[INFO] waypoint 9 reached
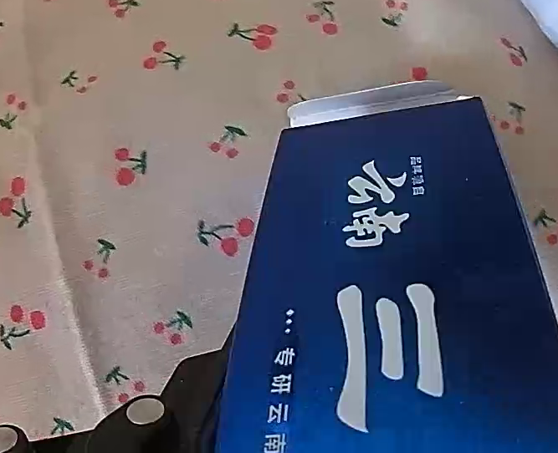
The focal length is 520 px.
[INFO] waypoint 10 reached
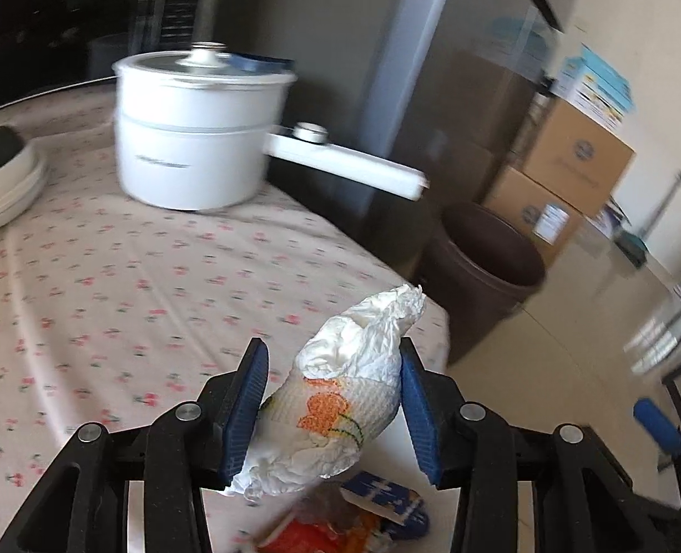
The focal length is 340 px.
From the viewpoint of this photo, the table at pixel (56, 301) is twenty-five centimetres away.
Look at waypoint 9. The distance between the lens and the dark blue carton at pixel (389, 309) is nine centimetres.
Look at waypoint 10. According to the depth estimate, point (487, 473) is six centimetres from the camera.
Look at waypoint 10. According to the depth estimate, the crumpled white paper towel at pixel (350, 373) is ten centimetres from the camera.
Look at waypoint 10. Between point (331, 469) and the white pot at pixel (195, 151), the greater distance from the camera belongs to the white pot at pixel (195, 151).
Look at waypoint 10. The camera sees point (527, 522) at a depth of forty-eight centimetres.
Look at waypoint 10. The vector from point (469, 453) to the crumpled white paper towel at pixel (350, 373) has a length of five centimetres.
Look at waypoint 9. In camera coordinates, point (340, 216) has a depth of eleven centimetres.
